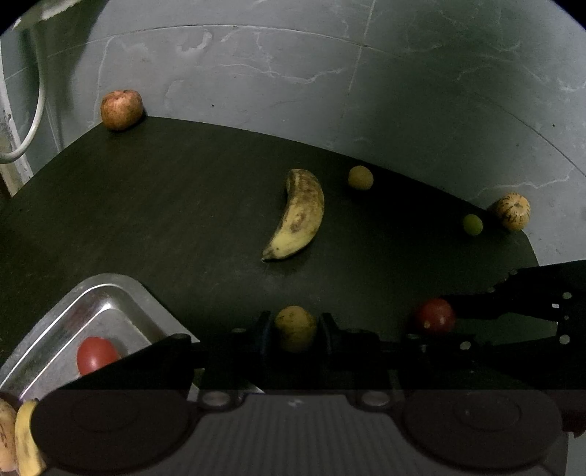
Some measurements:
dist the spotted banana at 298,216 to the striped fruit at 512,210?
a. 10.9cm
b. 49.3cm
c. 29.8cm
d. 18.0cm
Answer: c
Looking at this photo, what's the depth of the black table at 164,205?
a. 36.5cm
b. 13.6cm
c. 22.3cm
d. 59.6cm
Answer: c
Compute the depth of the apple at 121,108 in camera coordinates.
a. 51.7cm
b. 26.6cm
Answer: b
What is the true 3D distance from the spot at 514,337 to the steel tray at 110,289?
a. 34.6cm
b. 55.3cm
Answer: a
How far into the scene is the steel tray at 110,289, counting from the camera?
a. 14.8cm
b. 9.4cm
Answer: a
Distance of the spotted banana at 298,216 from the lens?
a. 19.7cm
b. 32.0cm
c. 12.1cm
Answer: a
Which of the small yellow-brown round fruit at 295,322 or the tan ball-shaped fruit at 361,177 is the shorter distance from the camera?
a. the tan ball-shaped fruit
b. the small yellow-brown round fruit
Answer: b
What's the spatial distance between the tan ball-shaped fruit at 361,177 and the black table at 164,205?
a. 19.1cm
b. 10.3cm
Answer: a
